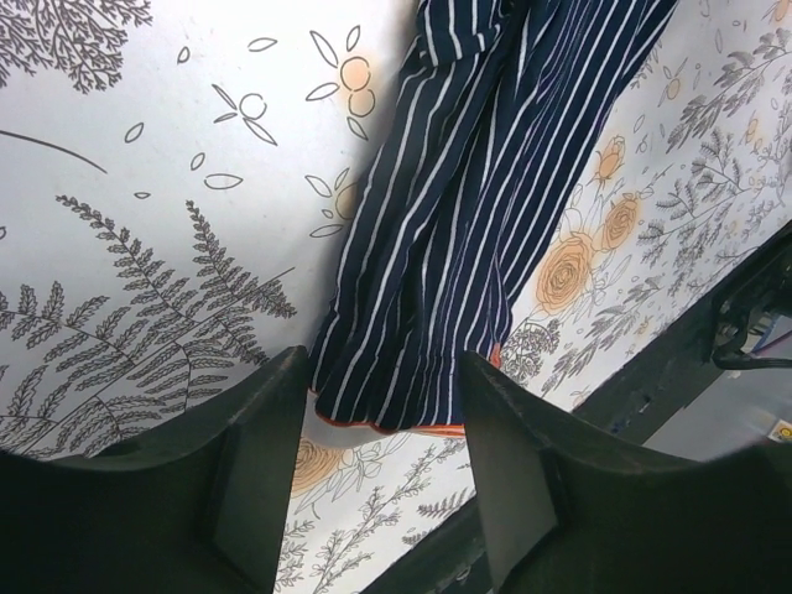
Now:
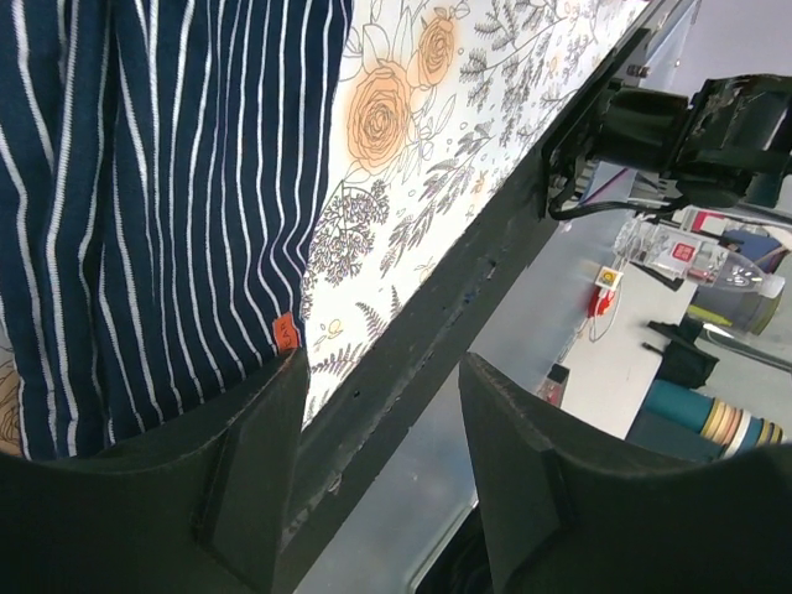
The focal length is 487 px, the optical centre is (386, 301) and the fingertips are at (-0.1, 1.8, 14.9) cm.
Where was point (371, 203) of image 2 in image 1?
[545, 337]
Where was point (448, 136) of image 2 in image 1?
[620, 287]
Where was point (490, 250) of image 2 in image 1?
[646, 386]
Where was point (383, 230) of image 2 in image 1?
[550, 359]
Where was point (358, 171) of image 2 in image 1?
[540, 311]
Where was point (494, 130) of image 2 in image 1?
[663, 282]
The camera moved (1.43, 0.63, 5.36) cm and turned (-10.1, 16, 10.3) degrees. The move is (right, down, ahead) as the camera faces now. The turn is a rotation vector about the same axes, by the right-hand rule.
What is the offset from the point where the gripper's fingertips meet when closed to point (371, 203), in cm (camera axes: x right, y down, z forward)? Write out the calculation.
In image 1: (545, 337)
Lens distortion: small
With the camera's turn undone = (545, 337) rotated by (10.1, -16, -10.3) degrees = (401, 235)
Shift in y = 235 − 203 = 32 px
Pixels from centre = 235 − 301 = -66 px
Depth = (focal length × move down − pixels from centre × move ahead) ÷ shift = (487 × 0.63 − (-66) × 5.36) ÷ 32 = (306.81 − (-353.76)) ÷ 32 = 660.57 ÷ 32 = 20.6 cm
Right of the camera = (x − centre x) × depth ÷ focal length = (371 − 386) × 20.6 ÷ 487 = -0.6 cm
Down from the camera = (y − centre y) × depth ÷ focal length = (203 − 301) × 20.6 ÷ 487 = -4.1 cm
From the fingertips = (right, down, depth) − fingertips = (-0.6, -4.1, 20.6) − (-0.1, 1.8, 14.9) = (-0.5, -5.9, 5.7) cm
Would the fingertips close on that exact spot? no
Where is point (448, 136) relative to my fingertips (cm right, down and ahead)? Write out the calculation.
In image 1: (620, 287)
Lens distortion: small
With the camera's turn undone = (620, 287) rotated by (10.1, -16, -10.3) degrees = (460, 177)
Shift in y = 177 − 136 = 41 px
Pixels from centre = 177 − 301 = -124 px
Depth = (focal length × move down − pixels from centre × move ahead) ÷ shift = (487 × 0.63 − (-124) × 5.36) ÷ 41 = (306.81 − (-664.64)) ÷ 41 = 971.45 ÷ 41 = 23.7 cm
Right of the camera = (x − centre x) × depth ÷ focal length = (448 − 386) × 23.7 ÷ 487 = 3.0 cm
Down from the camera = (y − centre y) × depth ÷ focal length = (136 − 301) × 23.7 ÷ 487 = -8.0 cm
From the fingertips = (right, down, depth) − fingertips = (3.0, -8.0, 23.7) − (-0.1, 1.8, 14.9) = (3.1, -9.8, 8.8) cm
Would the fingertips close on that exact spot? no
